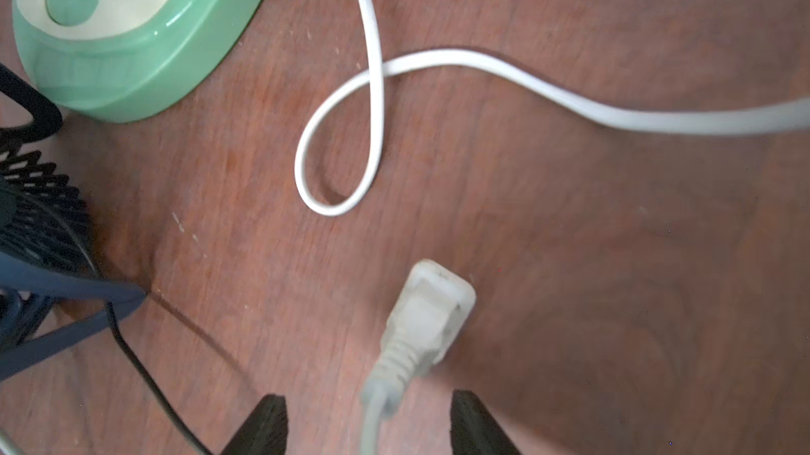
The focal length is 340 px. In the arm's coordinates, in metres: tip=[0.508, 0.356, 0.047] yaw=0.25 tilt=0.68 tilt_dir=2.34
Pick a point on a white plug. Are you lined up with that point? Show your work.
White plug: at (426, 312)
Going straight down, the gripper lands at: (406, 386)
Offset right in the picture ≈ 0.010 m
Offset up in the picture ≈ 0.025 m
Picture right, in the arm's axes = (cos(yaw), sin(yaw)) = (cos(0.25), sin(0.25)) = (0.969, 0.247)
Picture up, in the arm's axes = (-sin(yaw), cos(yaw)) = (-0.247, 0.969)
Move = offset right · picture right + offset up · picture up = 0.010 · (0.969, 0.247) + 0.025 · (-0.247, 0.969) = (0.004, 0.027) m
Goal = tip + move = (0.508, 0.356) + (0.004, 0.027) = (0.512, 0.383) m
Length of the move = √(0.004² + 0.027²) = 0.027 m
Lined up (within 0.02 m)? 0.027 ≥ 0.02, so no
